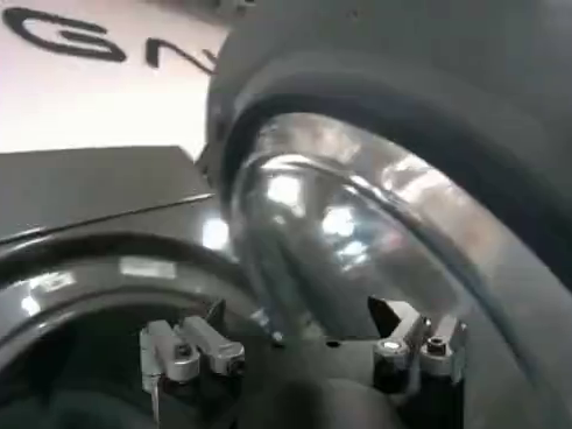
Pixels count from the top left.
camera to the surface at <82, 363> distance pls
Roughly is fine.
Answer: 42cm
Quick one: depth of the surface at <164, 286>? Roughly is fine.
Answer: 50cm
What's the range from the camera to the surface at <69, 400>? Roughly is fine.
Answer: 40cm
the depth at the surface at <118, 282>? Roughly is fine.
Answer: 46cm
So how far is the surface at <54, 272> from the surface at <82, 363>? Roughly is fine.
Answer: 11cm
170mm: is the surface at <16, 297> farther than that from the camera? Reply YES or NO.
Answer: YES
